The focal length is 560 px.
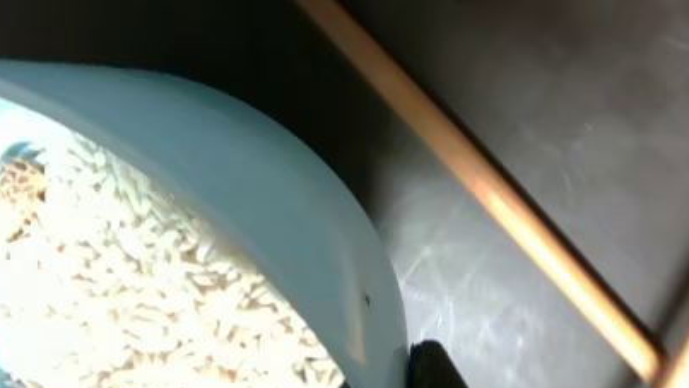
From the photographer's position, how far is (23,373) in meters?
0.124

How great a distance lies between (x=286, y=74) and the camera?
0.399 feet

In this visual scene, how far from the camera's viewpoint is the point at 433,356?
0.084m

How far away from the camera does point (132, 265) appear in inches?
4.51

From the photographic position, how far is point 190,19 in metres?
0.119

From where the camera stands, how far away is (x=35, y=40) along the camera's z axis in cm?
12.5

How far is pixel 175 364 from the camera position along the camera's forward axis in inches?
4.62

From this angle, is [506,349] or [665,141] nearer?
[665,141]

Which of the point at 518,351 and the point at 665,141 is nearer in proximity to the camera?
the point at 665,141

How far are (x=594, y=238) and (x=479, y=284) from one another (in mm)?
30

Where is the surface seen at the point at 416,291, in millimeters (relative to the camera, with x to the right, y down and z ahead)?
(18, 24, 138)

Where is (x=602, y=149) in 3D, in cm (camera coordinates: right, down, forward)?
(5.9, -1.0, 12.1)

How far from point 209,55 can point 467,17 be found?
0.056 metres

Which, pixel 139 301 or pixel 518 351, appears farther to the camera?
pixel 518 351

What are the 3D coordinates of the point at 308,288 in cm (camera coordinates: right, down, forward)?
(-0.4, 1.2, 7.0)

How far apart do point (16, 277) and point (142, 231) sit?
0.030 meters

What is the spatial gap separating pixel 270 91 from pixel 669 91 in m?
0.087

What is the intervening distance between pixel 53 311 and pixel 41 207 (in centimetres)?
2.2

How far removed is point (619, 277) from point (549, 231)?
23 millimetres

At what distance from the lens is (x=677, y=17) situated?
0.108 meters

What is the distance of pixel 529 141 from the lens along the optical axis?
12.2 centimetres
